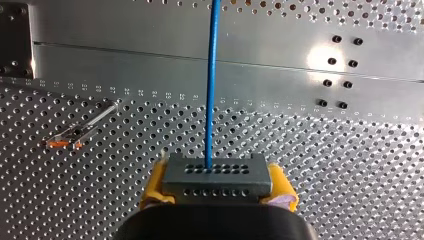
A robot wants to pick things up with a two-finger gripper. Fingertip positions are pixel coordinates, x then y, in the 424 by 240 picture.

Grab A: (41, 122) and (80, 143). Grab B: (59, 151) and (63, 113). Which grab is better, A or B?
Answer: B

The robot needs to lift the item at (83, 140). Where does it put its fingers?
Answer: [[46, 130], [104, 139]]

